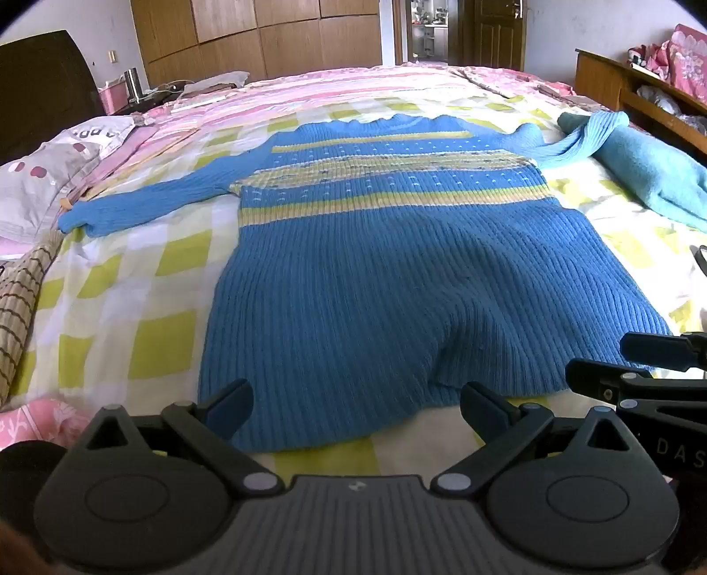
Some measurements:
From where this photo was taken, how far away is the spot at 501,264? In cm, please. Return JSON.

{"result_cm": 22.8}

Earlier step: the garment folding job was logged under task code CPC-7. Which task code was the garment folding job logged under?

CPC-7

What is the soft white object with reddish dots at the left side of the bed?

A pillow

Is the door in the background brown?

Yes, it is brown

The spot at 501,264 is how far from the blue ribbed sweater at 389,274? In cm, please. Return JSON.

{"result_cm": 8.6}

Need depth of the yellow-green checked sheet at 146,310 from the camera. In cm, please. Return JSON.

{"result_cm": 24.1}

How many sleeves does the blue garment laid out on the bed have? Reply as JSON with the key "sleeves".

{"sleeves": 2}

